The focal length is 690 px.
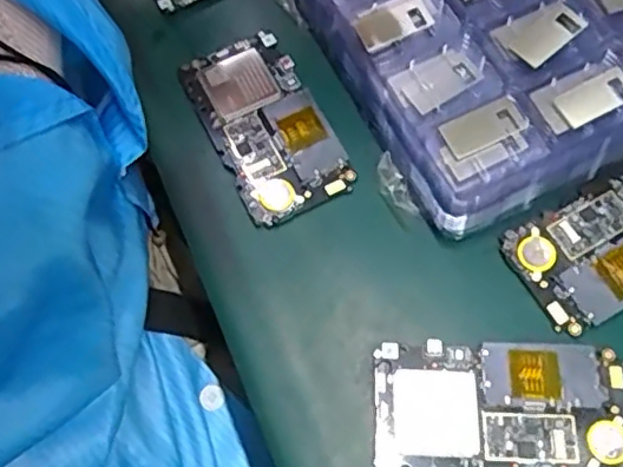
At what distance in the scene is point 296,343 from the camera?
36.7 cm

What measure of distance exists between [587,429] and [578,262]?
8.8 centimetres

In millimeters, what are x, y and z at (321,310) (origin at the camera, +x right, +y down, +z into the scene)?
(5, 42, 374)

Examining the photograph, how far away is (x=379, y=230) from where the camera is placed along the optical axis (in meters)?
0.392

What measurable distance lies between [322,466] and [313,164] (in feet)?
0.553

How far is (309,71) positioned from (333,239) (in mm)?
116

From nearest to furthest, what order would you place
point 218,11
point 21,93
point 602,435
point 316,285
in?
point 21,93, point 602,435, point 316,285, point 218,11

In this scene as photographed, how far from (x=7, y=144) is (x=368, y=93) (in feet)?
0.692

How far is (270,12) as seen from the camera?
0.456 m

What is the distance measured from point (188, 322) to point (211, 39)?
0.709 ft

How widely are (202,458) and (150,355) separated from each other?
0.083 m

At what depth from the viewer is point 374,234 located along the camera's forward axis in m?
0.391

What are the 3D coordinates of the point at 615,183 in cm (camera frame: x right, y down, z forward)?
(17.1, -2.8, 39.0)

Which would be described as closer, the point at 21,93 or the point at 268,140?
the point at 21,93

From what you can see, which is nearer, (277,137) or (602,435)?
(602,435)

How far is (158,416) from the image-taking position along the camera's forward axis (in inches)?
18.91

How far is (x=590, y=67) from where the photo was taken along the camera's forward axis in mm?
392

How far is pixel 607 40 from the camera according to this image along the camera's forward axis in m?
0.394

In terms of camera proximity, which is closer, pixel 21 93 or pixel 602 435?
pixel 21 93

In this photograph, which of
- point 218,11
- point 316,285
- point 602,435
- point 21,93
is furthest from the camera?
point 218,11

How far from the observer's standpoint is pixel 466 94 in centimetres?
39.1

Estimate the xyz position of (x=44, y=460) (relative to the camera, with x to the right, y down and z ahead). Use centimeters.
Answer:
(-14.8, 12.6, 37.6)

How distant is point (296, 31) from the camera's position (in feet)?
1.474
